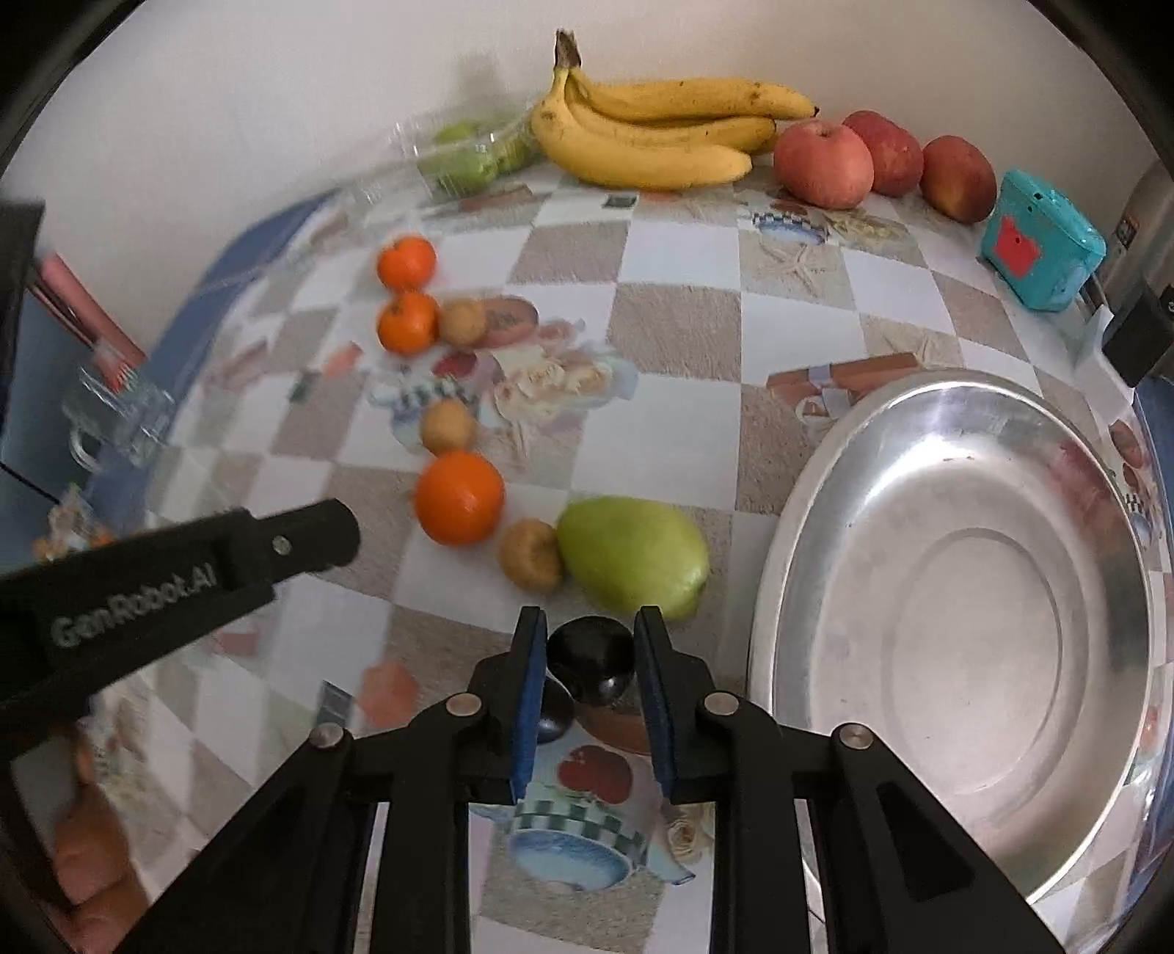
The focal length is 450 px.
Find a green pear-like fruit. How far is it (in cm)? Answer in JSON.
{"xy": [633, 555], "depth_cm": 13.4}
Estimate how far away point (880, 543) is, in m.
0.149
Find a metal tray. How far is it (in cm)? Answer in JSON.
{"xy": [955, 594], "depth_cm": 13.6}
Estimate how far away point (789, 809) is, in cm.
4.8
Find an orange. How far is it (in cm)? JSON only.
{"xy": [462, 488], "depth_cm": 15.7}
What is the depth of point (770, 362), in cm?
19.0
